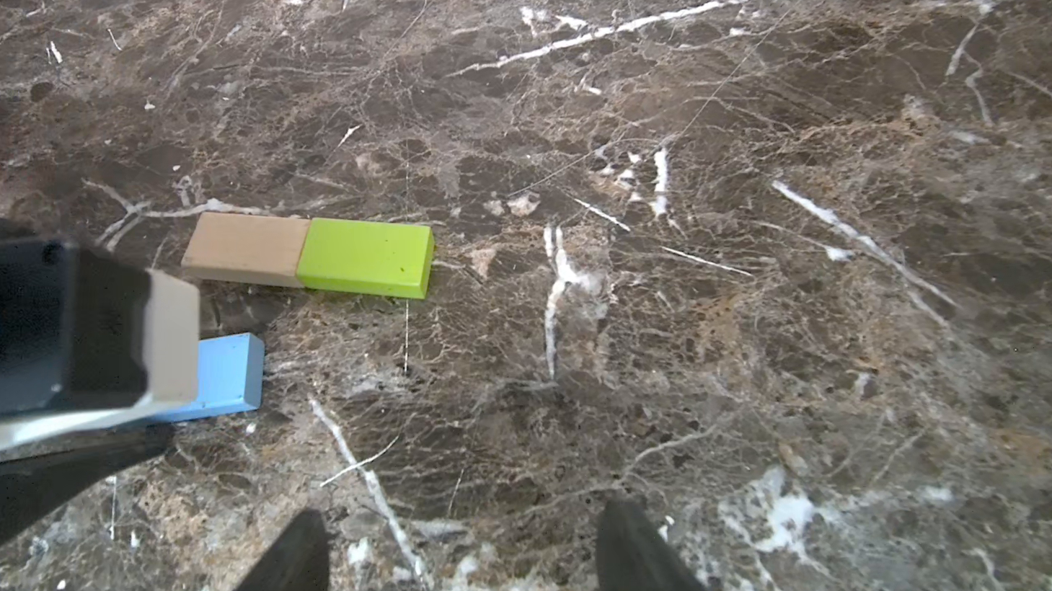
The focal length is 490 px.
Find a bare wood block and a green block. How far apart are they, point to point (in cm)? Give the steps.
Bare wood block: at (239, 246), depth ≈ 23.5 cm
Green block: at (360, 255), depth ≈ 22.6 cm
Gap across the image ≈ 6.1 cm
Depth gap = 23.5 − 22.6 = 0.9 cm
Straight-line distance = √(gap across the image² + depth gap²) = √(6.1² + 0.9²) = 6.2 cm
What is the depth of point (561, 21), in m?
0.307
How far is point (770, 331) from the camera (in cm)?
21.0
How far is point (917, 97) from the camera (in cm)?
25.6
